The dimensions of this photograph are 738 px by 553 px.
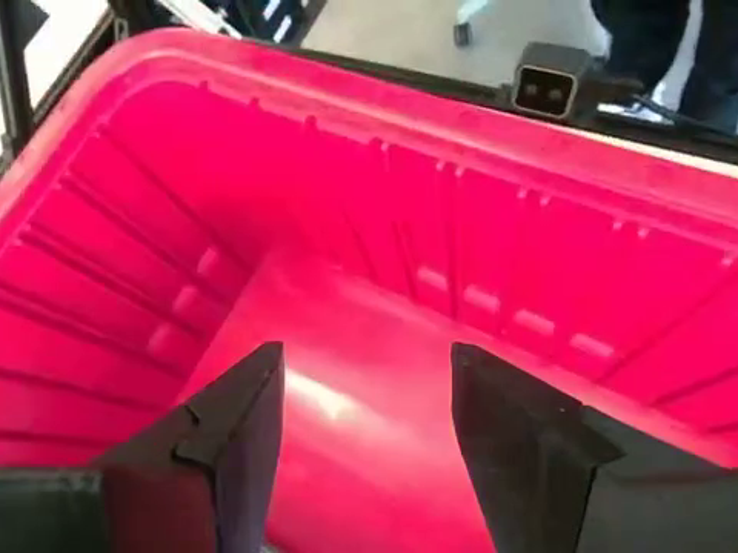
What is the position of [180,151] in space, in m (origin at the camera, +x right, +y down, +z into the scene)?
(-0.109, -0.072, 0.279)

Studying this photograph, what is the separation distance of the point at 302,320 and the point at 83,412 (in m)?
0.160

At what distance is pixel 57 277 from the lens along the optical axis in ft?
0.809

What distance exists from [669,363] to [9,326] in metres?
0.330

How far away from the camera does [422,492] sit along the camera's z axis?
1.063ft

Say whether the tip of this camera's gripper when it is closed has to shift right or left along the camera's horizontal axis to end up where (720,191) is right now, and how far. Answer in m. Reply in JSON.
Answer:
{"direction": "right", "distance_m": 0.116}

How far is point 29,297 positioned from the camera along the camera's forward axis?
0.236 metres

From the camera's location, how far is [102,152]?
0.245 meters

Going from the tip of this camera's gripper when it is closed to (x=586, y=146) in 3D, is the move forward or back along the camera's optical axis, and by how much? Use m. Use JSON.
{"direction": "forward", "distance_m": 0.080}

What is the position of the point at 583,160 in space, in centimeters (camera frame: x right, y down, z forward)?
(7.7, -4.2, 18.6)

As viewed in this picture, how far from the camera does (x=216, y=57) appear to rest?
0.228 metres

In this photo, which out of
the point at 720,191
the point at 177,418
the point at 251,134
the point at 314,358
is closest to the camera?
the point at 177,418

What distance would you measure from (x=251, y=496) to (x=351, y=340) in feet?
0.962

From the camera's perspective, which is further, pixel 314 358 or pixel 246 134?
pixel 314 358

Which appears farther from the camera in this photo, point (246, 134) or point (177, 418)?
point (246, 134)

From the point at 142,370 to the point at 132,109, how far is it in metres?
0.175

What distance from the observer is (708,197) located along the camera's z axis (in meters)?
0.175

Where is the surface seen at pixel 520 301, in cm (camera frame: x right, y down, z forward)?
(8.4, 1.4, 28.7)

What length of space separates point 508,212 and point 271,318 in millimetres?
223

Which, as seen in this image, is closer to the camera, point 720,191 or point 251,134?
point 720,191

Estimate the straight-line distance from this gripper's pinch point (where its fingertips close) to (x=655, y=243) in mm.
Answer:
136

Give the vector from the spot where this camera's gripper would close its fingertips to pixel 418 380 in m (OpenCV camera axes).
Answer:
(0.033, 0.052, 0.241)

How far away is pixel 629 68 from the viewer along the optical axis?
96.3 centimetres

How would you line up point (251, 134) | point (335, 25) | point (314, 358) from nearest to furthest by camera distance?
point (251, 134)
point (314, 358)
point (335, 25)

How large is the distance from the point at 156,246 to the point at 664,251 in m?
0.268

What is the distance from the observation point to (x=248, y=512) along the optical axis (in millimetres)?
74

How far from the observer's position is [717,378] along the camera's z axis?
250 mm
